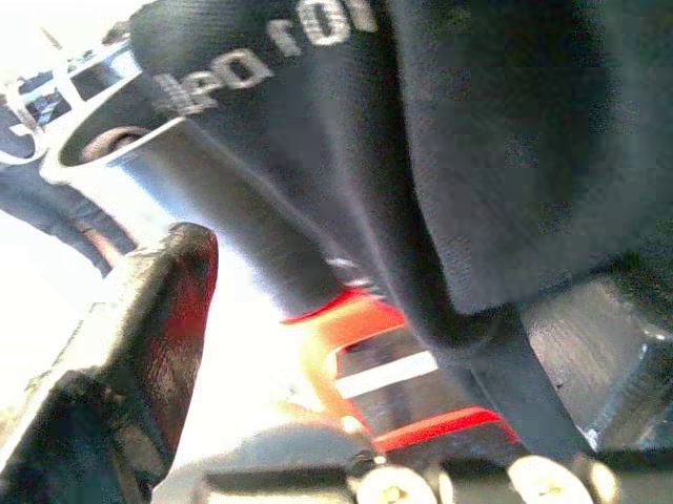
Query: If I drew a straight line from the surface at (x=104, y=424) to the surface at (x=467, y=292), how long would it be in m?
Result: 0.059 metres
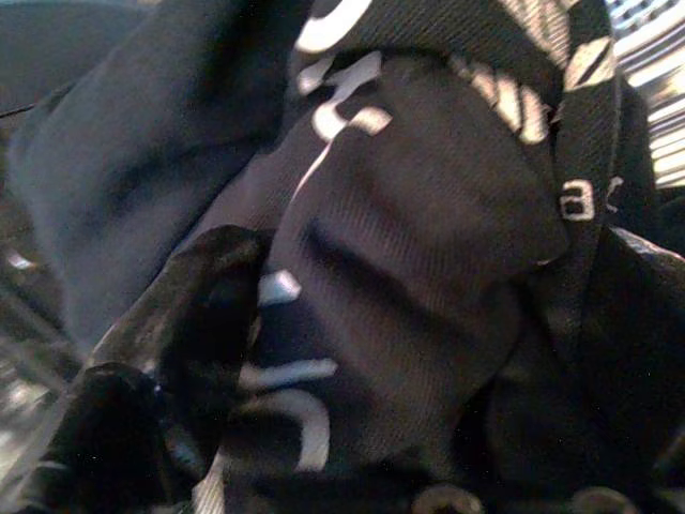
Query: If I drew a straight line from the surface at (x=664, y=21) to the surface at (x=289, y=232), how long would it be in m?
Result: 0.465 metres
